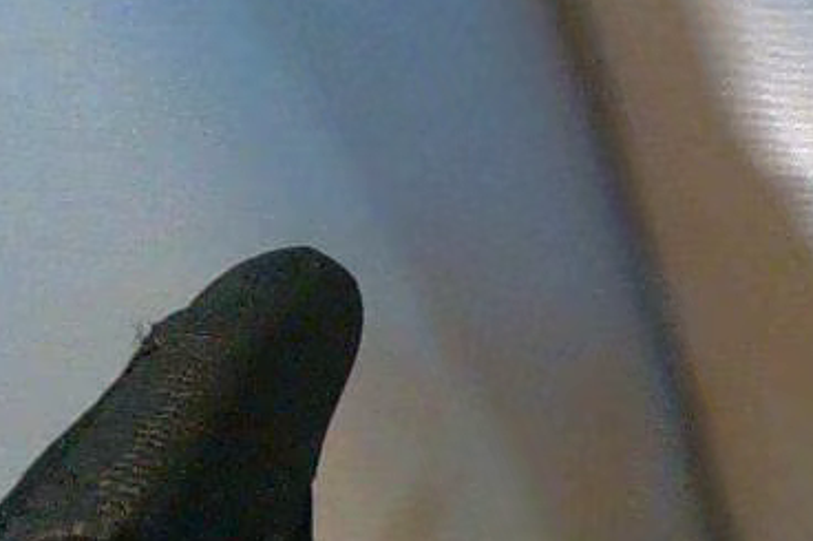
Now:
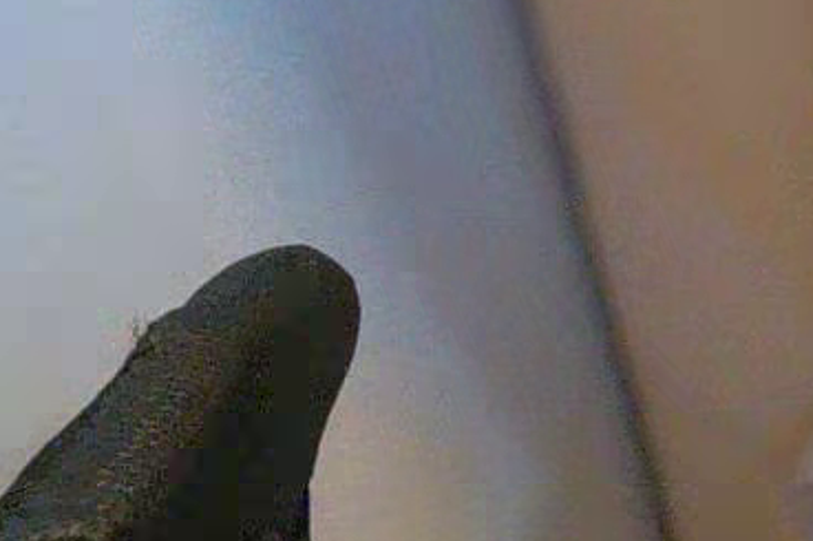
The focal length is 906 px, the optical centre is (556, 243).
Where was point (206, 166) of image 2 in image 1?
hidden
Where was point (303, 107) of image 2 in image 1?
hidden
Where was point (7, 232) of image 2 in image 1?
out of view
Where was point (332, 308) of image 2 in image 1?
on the gripper
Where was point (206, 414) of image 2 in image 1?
on the gripper
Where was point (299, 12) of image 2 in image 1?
hidden
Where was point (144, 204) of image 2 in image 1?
out of view
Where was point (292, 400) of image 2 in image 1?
on the gripper
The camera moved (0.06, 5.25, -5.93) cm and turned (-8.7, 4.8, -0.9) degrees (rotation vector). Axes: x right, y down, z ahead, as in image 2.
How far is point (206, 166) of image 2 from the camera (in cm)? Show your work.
Same point in image 1: hidden, so can't triangulate
Depth by eye ≈ 26.4 cm
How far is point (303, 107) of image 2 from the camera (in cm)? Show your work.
Same point in image 1: hidden, so can't triangulate
Depth by eye ≈ 28.1 cm
